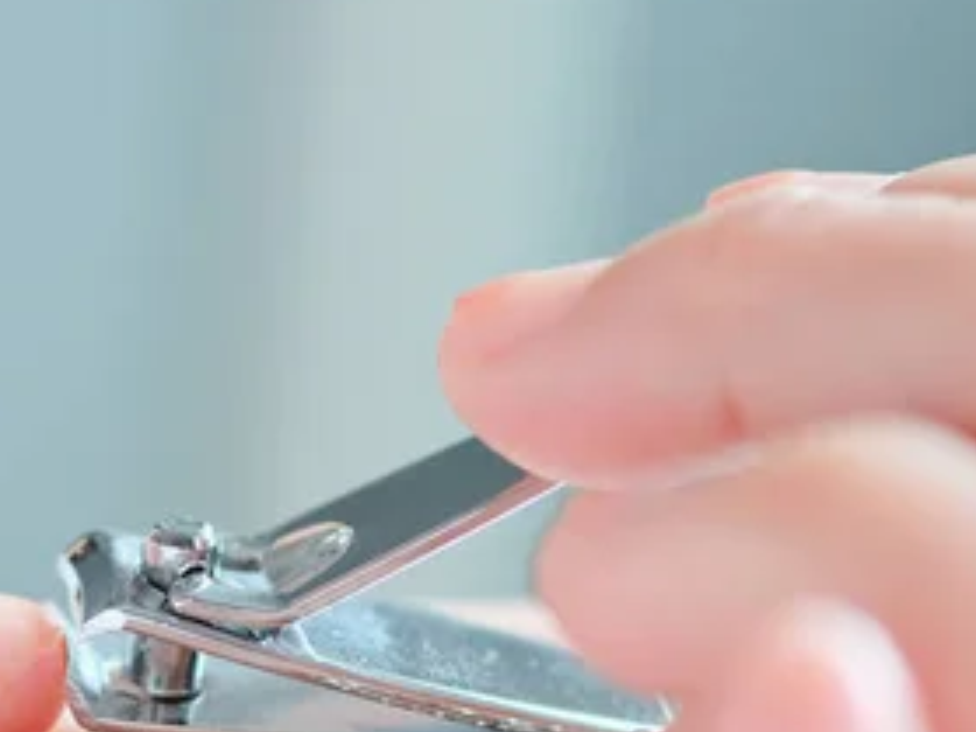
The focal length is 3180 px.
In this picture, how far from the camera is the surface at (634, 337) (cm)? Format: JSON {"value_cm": 19.3}
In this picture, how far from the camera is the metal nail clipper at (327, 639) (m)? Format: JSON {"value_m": 0.249}
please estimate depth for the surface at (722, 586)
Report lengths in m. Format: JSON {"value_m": 0.177}
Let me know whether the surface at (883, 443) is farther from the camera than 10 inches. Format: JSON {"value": false}
